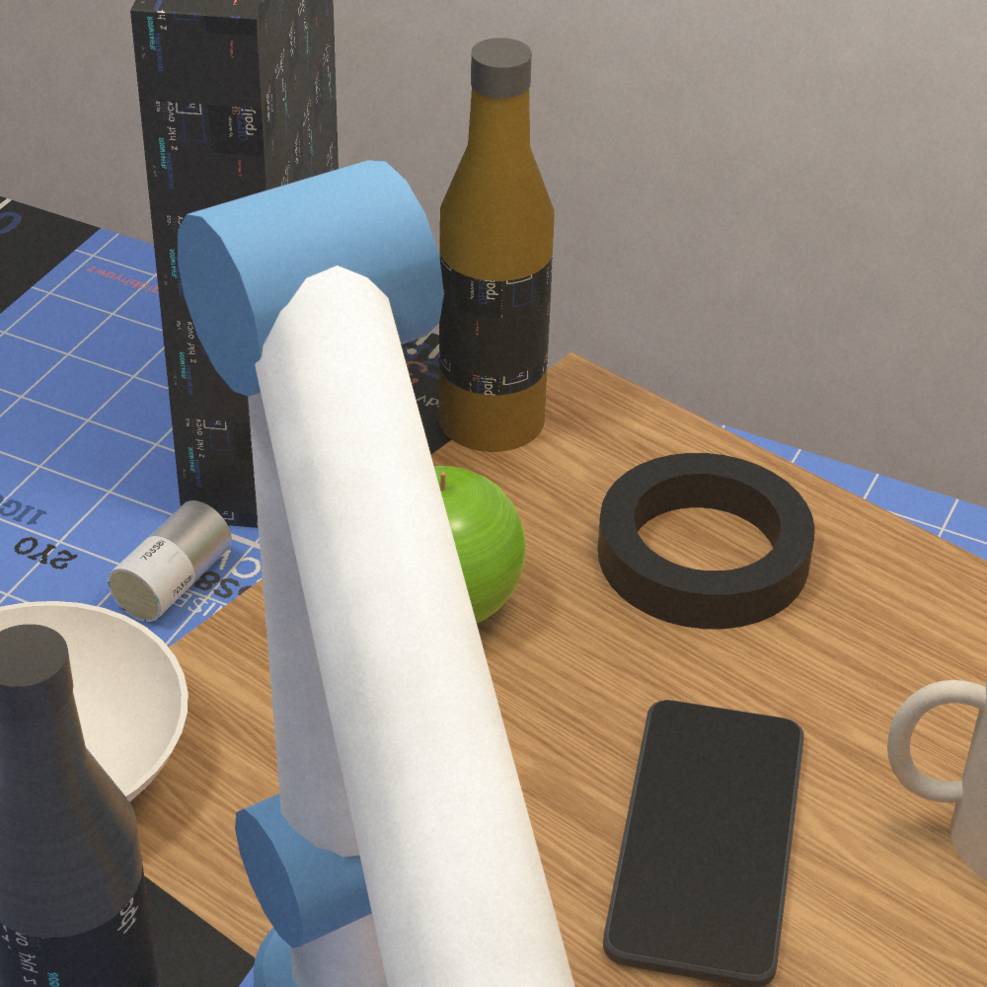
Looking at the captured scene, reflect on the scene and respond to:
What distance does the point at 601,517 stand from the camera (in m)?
1.084

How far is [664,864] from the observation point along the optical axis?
3.057 feet

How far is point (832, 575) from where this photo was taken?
1.090 metres

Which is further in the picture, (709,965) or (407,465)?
(709,965)

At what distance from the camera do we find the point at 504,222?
3.500 ft

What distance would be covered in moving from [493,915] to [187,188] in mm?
560

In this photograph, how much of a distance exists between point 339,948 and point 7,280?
60.2 cm

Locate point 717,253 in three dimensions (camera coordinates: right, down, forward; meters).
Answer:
(0.162, -0.174, 1.516)

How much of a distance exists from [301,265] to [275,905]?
29.5 centimetres

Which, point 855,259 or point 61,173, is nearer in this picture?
point 855,259

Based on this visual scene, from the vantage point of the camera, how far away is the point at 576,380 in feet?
3.975

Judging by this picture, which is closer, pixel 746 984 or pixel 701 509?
pixel 746 984

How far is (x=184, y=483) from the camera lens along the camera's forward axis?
3.584 feet

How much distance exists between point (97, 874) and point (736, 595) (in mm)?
402

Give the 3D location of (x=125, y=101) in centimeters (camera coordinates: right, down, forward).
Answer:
(-29.8, -31.8, 169.5)

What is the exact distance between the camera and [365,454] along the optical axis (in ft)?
1.868

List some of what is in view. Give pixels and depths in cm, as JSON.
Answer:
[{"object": "phone", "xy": [707, 845], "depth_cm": 94.0}, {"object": "bottle", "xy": [495, 265], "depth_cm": 107.9}]

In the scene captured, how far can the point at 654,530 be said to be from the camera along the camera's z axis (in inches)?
43.85
